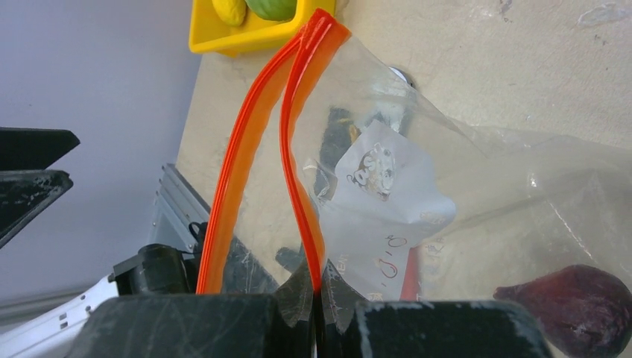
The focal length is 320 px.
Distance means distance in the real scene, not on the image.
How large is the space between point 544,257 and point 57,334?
506mm

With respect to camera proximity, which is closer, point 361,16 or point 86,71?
point 361,16

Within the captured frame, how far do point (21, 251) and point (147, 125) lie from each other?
307 mm

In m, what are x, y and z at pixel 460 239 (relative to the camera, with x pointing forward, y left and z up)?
(0.275, -0.119, -0.048)

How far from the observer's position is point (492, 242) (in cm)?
25.9

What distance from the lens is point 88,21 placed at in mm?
476

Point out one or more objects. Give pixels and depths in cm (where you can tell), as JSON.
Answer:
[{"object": "red-orange zipper", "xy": [298, 189]}, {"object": "whitish label", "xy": [387, 194]}, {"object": "dark purple eggplant", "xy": [573, 306], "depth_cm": 18.8}]

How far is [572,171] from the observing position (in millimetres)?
225

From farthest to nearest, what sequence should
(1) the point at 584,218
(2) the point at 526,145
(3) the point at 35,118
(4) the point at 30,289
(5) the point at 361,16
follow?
(4) the point at 30,289, (3) the point at 35,118, (5) the point at 361,16, (2) the point at 526,145, (1) the point at 584,218

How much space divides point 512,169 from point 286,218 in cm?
26.9

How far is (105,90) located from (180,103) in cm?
12.7

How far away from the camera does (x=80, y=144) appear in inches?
21.55

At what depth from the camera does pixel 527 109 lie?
9.63 inches

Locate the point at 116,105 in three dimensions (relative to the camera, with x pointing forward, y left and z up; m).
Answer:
(0.555, 0.355, 0.134)

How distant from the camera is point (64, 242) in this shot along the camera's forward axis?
60.4 cm

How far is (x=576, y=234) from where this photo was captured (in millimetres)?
223

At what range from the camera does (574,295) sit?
0.190 metres

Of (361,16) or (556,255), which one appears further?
(361,16)
